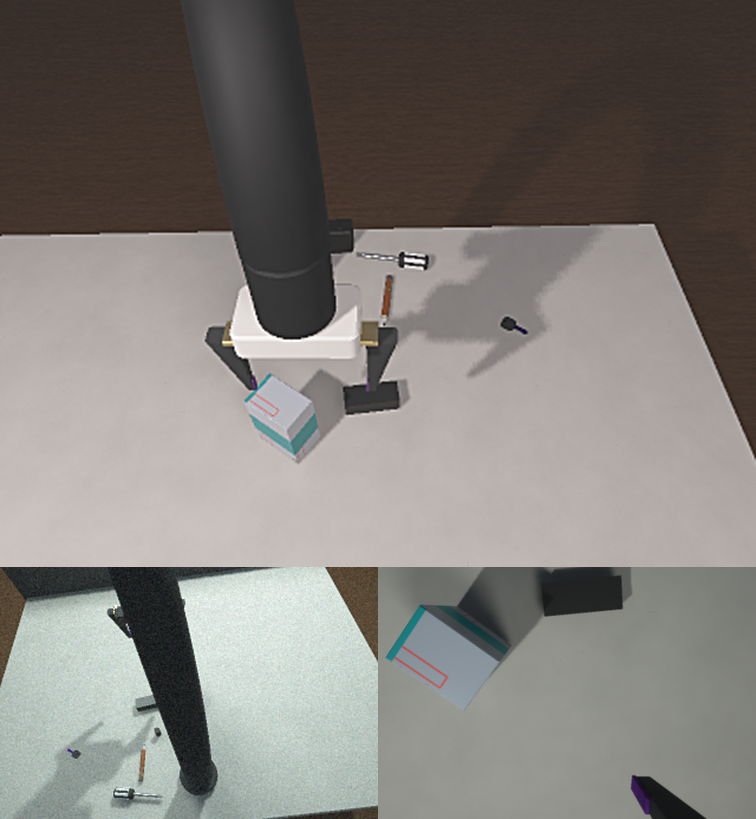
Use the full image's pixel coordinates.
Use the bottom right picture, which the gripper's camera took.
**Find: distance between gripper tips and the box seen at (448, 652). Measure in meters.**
Roughly 0.109 m

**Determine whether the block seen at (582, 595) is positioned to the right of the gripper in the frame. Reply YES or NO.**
YES

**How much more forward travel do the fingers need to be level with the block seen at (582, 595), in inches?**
Roughly 6.2 in

